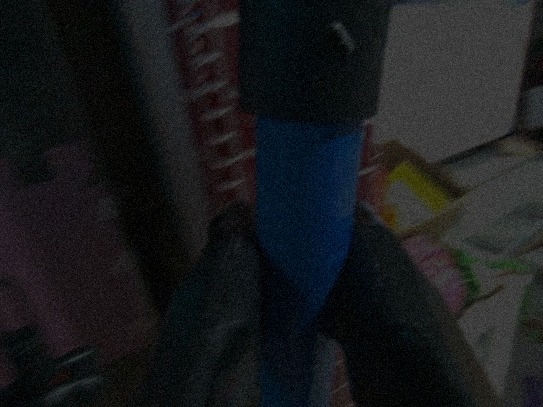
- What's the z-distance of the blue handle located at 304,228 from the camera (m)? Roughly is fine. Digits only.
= 0.06
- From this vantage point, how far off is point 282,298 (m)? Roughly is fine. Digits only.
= 0.07
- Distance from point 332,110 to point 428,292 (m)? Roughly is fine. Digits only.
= 0.04
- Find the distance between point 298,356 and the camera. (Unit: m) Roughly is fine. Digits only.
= 0.08
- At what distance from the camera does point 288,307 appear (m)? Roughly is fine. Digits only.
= 0.07
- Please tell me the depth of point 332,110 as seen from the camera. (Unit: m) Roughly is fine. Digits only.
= 0.05
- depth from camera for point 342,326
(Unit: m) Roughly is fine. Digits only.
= 0.07
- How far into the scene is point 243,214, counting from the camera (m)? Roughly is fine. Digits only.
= 0.08
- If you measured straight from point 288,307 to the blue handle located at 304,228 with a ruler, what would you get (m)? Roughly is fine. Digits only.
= 0.02
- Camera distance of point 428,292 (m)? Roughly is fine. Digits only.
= 0.06
